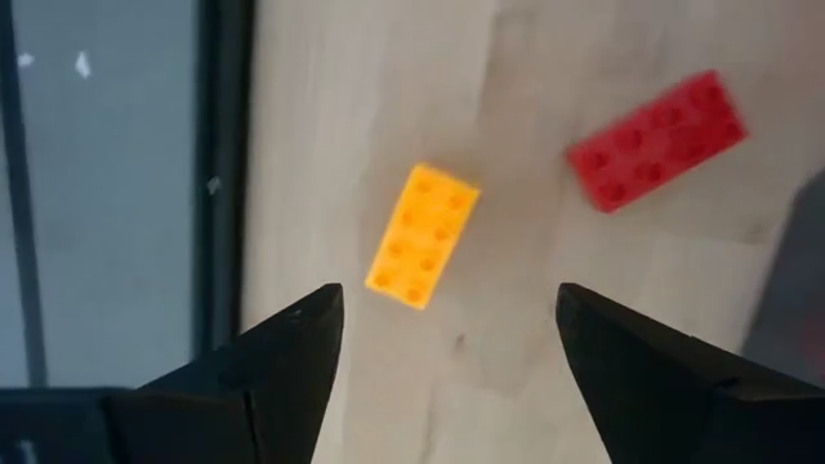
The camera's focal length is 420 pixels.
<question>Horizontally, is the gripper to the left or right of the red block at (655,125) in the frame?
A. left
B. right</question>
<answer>A. left</answer>
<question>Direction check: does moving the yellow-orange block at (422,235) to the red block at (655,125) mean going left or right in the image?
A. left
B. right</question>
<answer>B. right</answer>
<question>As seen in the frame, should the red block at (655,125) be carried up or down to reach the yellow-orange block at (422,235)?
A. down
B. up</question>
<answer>A. down</answer>
